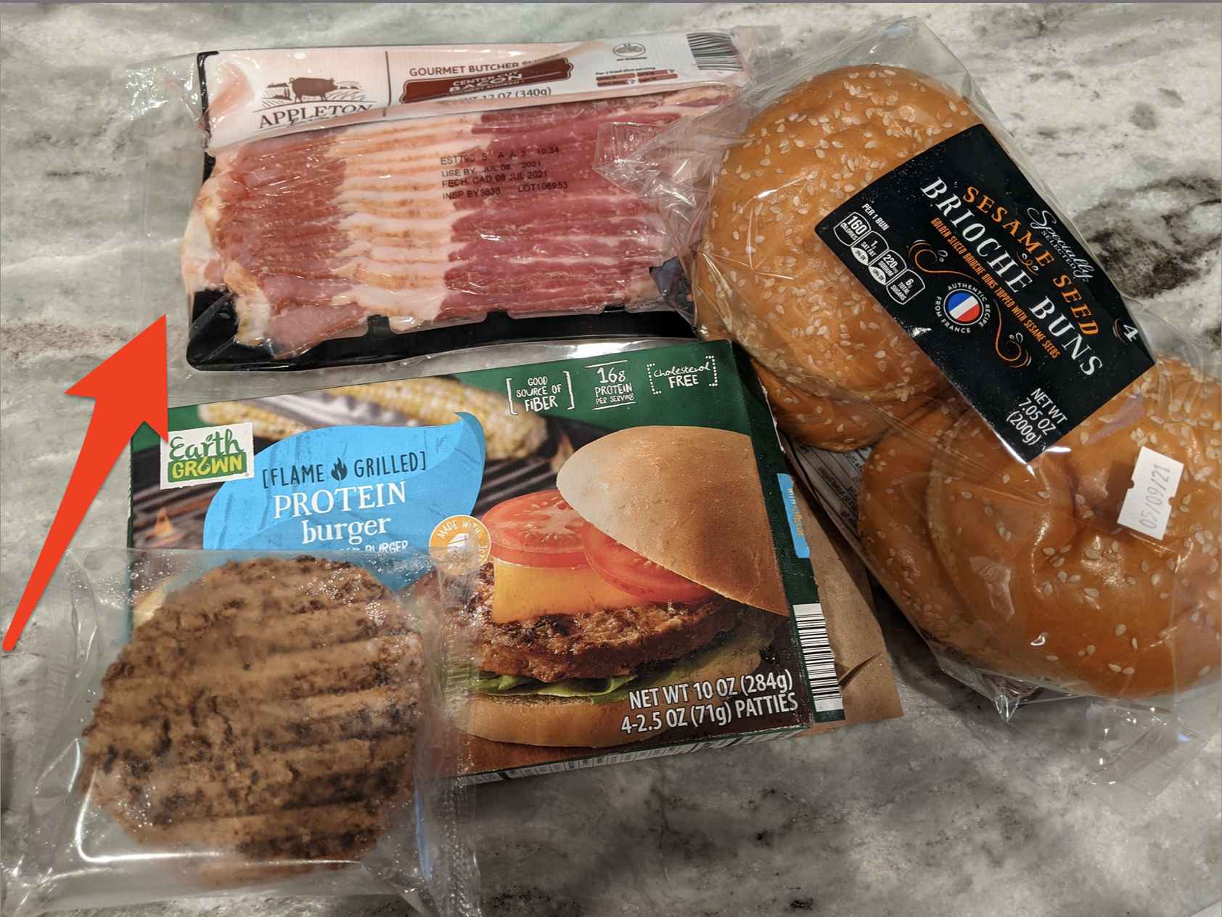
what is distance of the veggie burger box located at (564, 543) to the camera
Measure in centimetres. About 27.2 cm
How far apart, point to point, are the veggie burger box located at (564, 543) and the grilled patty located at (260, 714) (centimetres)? About 9.2 cm
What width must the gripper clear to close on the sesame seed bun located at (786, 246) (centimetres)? About 9.0 cm
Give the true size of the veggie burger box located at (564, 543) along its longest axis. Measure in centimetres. About 22.9 cm
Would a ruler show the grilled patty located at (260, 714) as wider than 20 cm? No
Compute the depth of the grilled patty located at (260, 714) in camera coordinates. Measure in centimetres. About 23.1 cm
